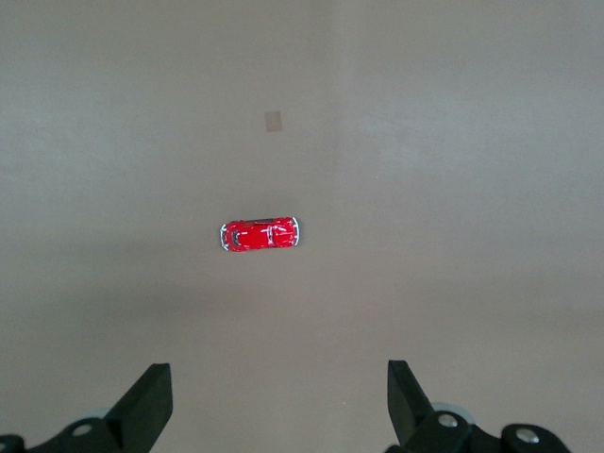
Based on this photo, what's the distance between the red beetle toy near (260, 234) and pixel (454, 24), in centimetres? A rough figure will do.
43 centimetres

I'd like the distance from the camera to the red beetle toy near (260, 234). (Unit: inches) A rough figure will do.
21 inches

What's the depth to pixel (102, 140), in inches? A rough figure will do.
21 inches

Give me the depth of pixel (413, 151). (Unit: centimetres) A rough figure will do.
57 centimetres

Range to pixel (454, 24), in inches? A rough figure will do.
21 inches

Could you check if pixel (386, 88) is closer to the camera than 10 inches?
no

